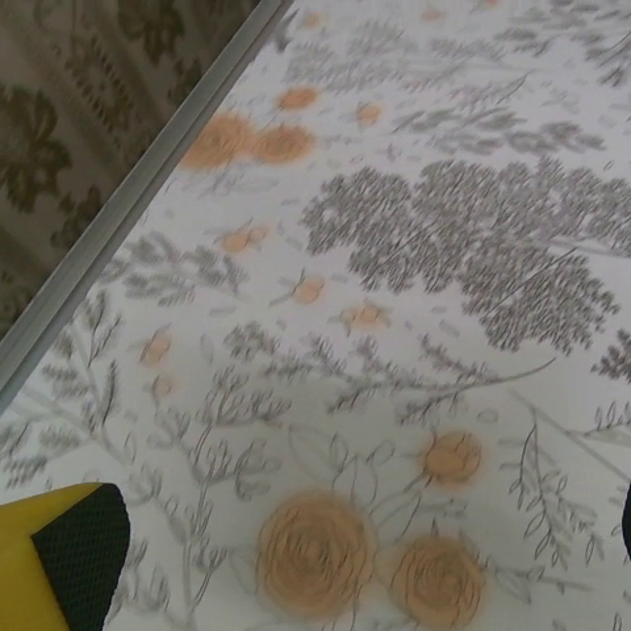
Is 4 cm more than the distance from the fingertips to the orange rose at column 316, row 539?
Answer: no
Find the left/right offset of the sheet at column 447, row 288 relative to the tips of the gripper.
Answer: right by 3.3 cm
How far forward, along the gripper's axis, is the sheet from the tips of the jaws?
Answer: 13.2 cm
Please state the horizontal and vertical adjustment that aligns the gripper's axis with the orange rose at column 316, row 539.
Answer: left by 1.8 cm, down by 7.0 cm
